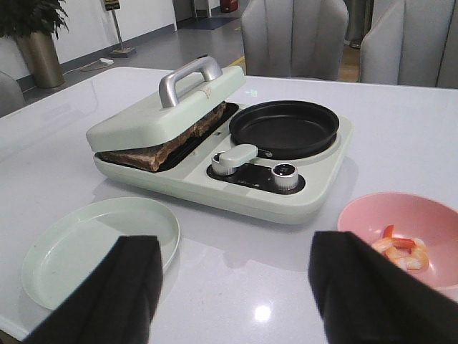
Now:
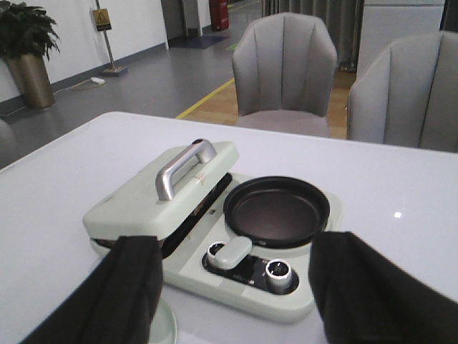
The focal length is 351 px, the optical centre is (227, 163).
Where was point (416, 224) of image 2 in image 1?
[429, 148]
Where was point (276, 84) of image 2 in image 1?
[286, 50]
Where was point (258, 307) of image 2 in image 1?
[264, 207]
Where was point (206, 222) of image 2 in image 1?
[211, 141]
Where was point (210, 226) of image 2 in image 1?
[216, 144]
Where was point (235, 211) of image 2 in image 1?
[241, 131]
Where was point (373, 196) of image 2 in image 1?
[385, 126]
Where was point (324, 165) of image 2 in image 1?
[334, 103]
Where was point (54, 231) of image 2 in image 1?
[59, 161]
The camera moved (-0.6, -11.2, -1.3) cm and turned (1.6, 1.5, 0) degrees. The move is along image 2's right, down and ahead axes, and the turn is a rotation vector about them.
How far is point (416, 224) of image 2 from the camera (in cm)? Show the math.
Match in image 1: (429, 148)
Lens distortion: small
Without the rotation = (429, 148) rotated by (-1.6, -1.5, 0) degrees = (417, 158)
Disparity in y = 158 - 224 = -66 px
Pixels from centre = 158 - 163 = -5 px
Depth = (focal length · move down - pixels from centre · move ahead) / disparity = (351 · (-11.2) - (-5) · (-1.3)) / (-66) = (-3931.2 - 6.5) / (-66) = -3937.7 / (-66) = 59.7 cm
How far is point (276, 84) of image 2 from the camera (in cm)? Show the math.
Match in image 1: (286, 50)
Lens distortion: small
Without the rotation = (286, 50) rotated by (-1.6, -1.5, 0) degrees = (276, 61)
Disparity in y = 61 - 84 = -23 px
Pixels from centre = 61 - 163 = -102 px
Depth = (focal length · move down - pixels from centre · move ahead) / disparity = (351 · (-11.2) - (-102) · (-1.3)) / (-23) = (-3931.2 - 132.6) / (-23) = -4063.8 / (-23) = 176.7 cm
